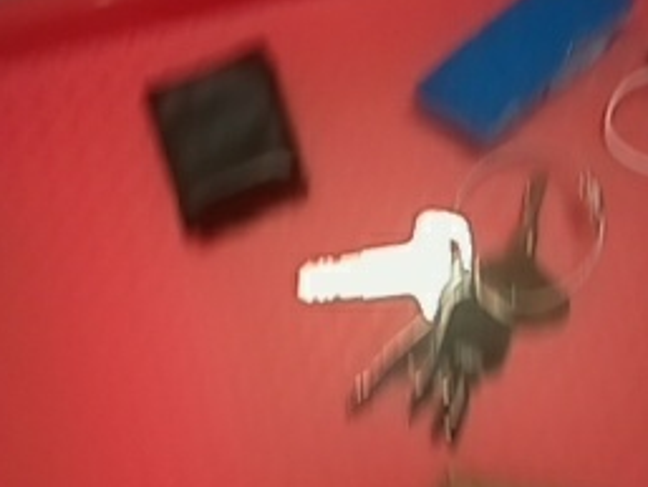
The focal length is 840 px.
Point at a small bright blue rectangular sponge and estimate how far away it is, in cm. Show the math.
Location: (553, 31)
Edges: (499, 16), (555, 84)
Apparent size = √((555 − 499)² + (84 − 16)²) = 88 px
Actual size ≈ 2.8 cm
Depth = focal length × actual size ÷ apparent size = 840 × 2.8 ÷ 88 = 26.7 cm
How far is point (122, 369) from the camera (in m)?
0.273
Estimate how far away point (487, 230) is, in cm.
26.8
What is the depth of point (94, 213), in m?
0.279
